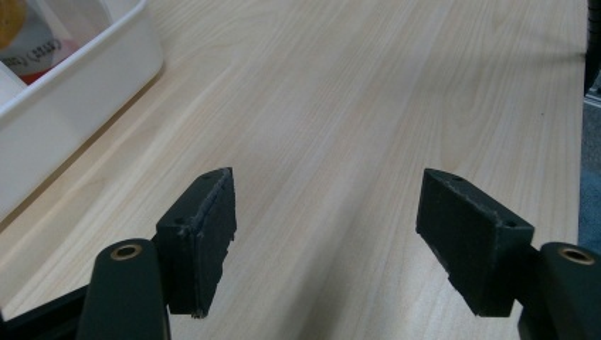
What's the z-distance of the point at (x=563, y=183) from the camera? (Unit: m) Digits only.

0.174

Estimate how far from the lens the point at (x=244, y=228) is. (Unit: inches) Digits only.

6.2

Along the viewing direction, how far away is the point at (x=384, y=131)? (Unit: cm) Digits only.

19.2

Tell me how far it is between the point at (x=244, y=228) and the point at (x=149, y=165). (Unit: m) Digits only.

0.069

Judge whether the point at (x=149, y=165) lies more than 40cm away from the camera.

No

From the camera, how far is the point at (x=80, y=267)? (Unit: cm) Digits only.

14.6

